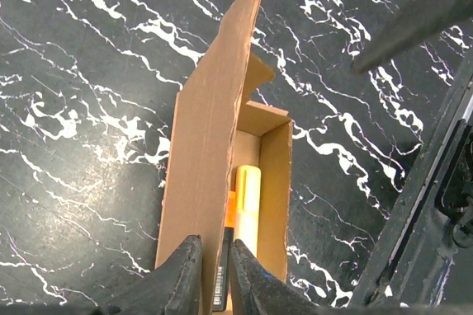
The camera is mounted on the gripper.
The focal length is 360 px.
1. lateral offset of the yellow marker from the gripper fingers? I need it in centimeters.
right 2.8 cm
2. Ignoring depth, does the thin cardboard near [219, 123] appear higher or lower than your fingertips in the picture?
higher
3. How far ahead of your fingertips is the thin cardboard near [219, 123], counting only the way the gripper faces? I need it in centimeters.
4.2 cm
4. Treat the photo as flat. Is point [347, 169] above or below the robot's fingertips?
above
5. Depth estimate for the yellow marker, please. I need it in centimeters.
33.0 cm
